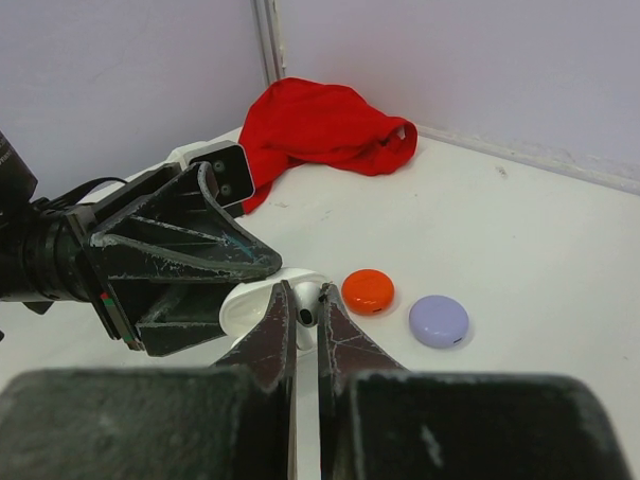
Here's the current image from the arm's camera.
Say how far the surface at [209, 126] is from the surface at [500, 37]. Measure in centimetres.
50.6 cm
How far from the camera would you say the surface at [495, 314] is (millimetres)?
363 mm
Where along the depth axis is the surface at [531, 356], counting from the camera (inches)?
12.8 in
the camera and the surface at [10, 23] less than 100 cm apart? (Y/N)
Y
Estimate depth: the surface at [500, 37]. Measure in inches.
19.7 in
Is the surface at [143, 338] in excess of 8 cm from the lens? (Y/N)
Y
